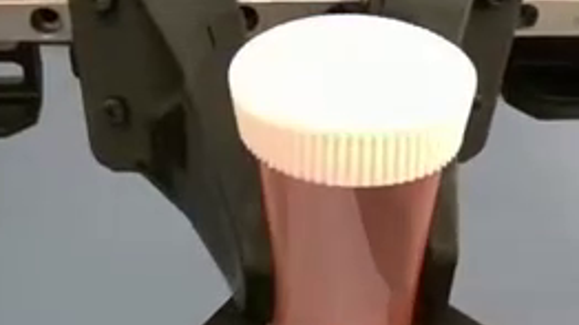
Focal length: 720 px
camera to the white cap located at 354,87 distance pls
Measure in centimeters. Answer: 8 cm, roughly.
